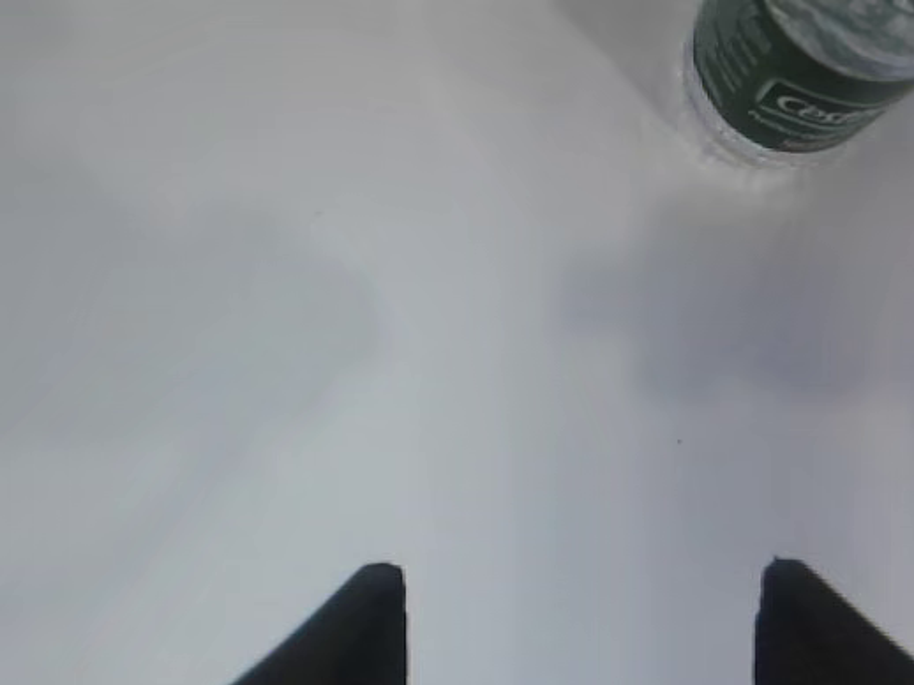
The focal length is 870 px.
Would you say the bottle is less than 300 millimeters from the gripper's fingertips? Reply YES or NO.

YES

